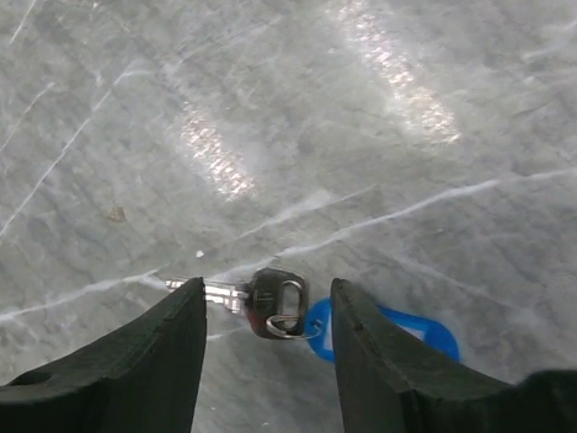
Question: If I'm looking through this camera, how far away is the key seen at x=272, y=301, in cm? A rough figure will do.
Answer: Somewhere near 16 centimeters.

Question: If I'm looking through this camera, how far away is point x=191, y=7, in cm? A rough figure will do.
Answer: Somewhere near 17 centimeters.

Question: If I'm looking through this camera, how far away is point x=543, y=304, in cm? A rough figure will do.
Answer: Somewhere near 14 centimeters.

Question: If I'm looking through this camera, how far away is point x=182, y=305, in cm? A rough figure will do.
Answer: Somewhere near 12 centimeters.

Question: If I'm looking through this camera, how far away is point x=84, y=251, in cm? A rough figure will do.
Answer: Somewhere near 19 centimeters.

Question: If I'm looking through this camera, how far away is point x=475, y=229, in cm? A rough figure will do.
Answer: Somewhere near 14 centimeters.

